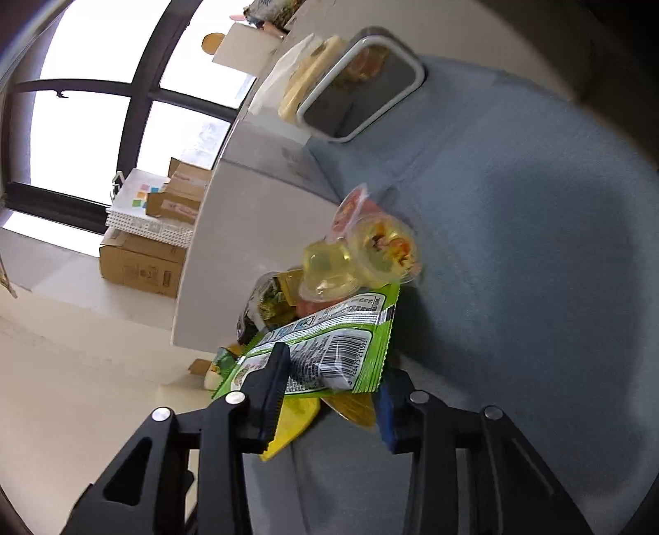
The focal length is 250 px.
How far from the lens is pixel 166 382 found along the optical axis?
1.207m

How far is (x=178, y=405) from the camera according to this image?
1.072m

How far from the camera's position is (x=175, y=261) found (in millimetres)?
856

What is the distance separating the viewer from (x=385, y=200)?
0.179 meters

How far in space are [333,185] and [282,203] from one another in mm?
76

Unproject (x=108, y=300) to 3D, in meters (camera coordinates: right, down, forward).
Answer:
(-0.915, 0.068, 0.785)

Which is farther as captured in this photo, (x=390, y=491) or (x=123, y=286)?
(x=123, y=286)

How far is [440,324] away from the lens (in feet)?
0.396

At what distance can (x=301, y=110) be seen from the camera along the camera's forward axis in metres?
0.211

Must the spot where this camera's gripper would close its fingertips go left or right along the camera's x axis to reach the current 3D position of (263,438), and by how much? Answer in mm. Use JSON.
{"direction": "left", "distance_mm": 20}

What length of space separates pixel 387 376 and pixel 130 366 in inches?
63.07

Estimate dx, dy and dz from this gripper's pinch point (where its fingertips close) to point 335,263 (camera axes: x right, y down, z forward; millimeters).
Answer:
(5, -49, 21)

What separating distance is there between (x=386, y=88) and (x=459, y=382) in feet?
0.765

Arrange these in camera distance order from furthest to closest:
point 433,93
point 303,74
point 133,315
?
point 133,315 > point 303,74 > point 433,93

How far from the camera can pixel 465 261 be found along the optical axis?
11.5 centimetres

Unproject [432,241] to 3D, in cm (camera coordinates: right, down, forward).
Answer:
(6.2, -2.5, 13.6)

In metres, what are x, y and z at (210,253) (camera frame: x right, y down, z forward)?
(-0.107, -0.029, 0.221)

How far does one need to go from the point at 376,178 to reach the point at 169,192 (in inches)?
32.31

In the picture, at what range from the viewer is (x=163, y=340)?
3.140 feet

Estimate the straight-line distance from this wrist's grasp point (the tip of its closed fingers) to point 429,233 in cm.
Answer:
9.1

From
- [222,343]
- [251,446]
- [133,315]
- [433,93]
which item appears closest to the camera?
[251,446]

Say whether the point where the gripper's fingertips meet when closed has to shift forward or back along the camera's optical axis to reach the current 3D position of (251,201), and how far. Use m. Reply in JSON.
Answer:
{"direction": "forward", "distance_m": 0.066}

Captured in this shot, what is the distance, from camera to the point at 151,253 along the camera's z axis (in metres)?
0.805

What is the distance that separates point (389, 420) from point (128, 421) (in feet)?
5.039

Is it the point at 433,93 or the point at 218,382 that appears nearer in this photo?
the point at 433,93

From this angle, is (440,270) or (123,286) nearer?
(440,270)

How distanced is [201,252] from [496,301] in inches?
9.16
